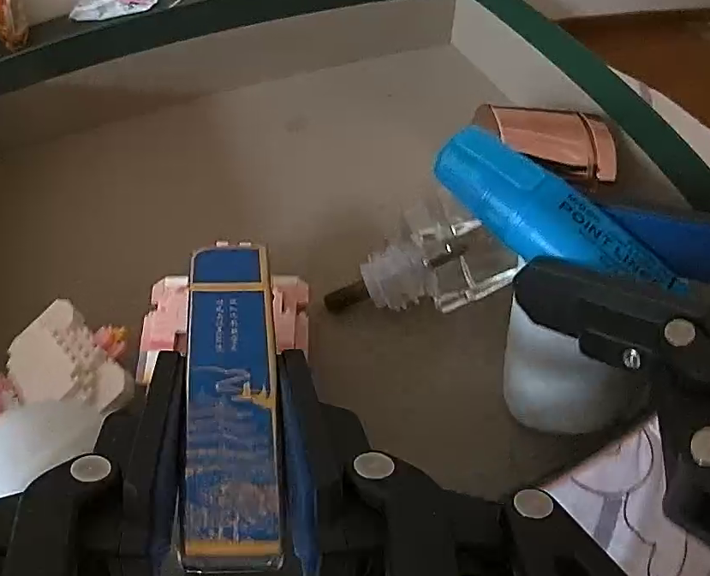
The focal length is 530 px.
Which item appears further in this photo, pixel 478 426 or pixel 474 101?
pixel 474 101

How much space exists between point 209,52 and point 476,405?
0.196 meters

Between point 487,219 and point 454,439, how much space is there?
0.231 ft

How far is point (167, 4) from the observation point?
0.911 metres

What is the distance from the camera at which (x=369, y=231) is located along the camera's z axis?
8.14 inches

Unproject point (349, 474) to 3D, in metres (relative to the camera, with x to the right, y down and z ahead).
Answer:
(0.000, 0.030, 0.082)

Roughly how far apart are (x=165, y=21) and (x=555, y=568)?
24.4cm

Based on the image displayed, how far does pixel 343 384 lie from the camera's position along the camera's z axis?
6.69 inches

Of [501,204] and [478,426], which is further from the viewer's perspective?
[478,426]

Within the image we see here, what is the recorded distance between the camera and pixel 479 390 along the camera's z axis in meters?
0.171

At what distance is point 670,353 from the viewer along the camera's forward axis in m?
0.091

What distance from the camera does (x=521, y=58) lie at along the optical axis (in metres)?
0.242

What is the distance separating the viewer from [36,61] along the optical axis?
0.623 ft

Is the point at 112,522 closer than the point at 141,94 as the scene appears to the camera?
Yes

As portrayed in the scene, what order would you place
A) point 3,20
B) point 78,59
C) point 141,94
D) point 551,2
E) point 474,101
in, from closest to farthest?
point 78,59
point 141,94
point 474,101
point 3,20
point 551,2

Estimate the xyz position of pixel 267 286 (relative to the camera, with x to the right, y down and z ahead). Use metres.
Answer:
(-0.021, 0.000, 0.124)

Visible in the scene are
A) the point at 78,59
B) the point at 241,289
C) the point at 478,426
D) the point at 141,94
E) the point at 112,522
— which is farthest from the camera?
the point at 141,94

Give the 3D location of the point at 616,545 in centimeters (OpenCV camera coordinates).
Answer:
(9.2, 8.6, 14.7)

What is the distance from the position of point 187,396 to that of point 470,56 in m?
0.255

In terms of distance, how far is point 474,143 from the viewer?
0.450 ft

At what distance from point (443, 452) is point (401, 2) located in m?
0.222

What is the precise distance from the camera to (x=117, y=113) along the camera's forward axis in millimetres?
228
